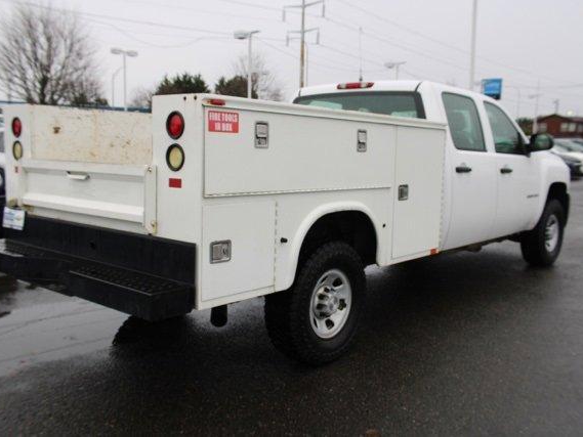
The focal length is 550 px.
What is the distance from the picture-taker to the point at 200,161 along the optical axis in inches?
113

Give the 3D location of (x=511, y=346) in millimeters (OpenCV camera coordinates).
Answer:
(1752, 1019, 4435)

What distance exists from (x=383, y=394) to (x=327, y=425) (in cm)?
54

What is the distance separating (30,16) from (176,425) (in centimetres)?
3369

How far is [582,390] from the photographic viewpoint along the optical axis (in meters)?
3.70

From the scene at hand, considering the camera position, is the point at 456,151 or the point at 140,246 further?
the point at 456,151

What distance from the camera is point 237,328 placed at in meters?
4.67

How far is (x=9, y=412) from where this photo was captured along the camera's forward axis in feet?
10.3

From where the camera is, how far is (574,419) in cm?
332

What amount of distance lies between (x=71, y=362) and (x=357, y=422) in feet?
6.68

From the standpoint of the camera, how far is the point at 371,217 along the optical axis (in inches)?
159

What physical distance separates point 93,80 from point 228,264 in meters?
33.7

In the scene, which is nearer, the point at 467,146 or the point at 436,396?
the point at 436,396

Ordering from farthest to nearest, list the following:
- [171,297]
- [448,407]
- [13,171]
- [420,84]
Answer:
[420,84] > [13,171] > [448,407] > [171,297]

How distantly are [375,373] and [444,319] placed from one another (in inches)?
58.6

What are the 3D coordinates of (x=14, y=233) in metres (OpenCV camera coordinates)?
(-2.02, 0.11, 4.02)

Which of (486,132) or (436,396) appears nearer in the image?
(436,396)

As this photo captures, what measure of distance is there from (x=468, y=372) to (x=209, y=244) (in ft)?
7.07

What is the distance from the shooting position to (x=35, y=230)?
387 cm

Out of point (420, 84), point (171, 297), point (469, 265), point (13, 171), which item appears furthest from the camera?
point (469, 265)

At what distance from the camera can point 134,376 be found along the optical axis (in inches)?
145

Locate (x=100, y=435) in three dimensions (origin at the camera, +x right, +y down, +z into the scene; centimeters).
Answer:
(-102, 116, 295)

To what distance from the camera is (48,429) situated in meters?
2.98
